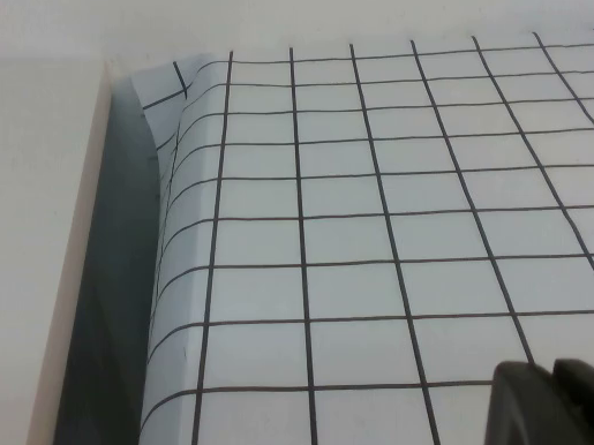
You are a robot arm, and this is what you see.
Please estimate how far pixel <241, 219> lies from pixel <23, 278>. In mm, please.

129mm

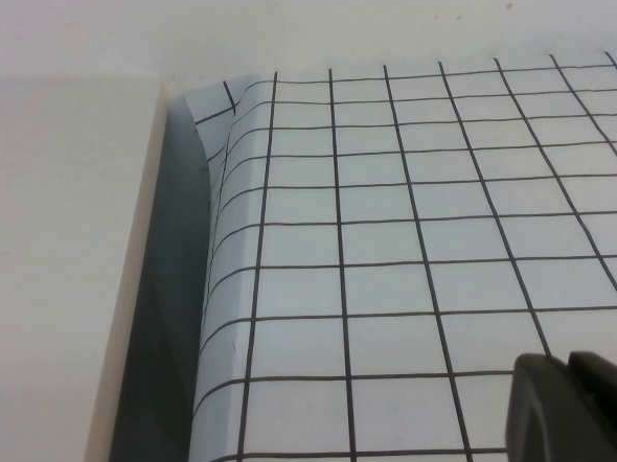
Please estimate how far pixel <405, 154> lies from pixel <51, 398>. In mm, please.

298mm

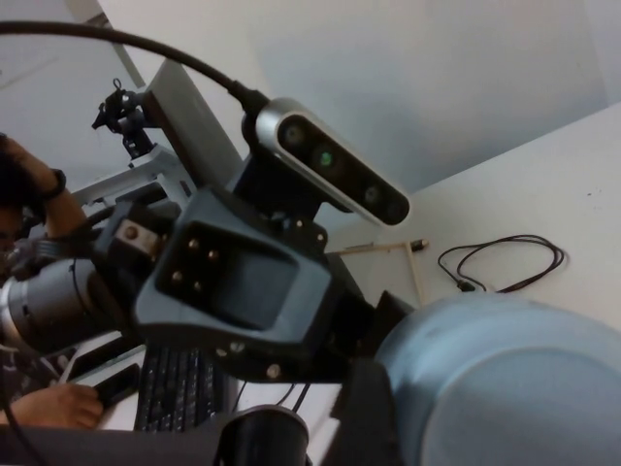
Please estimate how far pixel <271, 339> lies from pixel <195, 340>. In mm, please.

31mm

